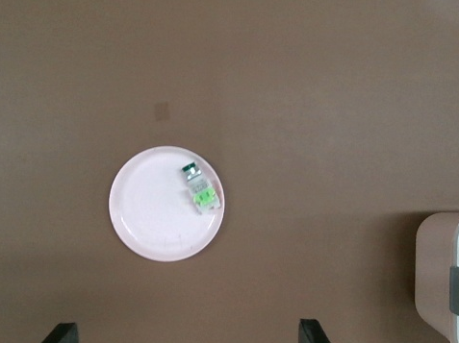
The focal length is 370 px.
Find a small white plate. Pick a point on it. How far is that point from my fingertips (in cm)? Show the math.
Where the fingertips would meet: at (191, 328), depth ≈ 16.4 cm
Small white plate: at (157, 221), depth ≈ 61.6 cm
Forward = object depth − fingertip depth = 61.6 − 16.4 = 45.2 cm
Right of the fingertips ≈ -8.4 cm
Down from the fingertips ≈ -0.6 cm
Straight-line distance = √(forward² + right² + down²) = √(45.2² + (-8.4)² + (-0.6)²) = 46.0 cm
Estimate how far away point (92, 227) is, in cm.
61.0
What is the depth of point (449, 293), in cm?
52.0
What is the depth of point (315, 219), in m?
0.635
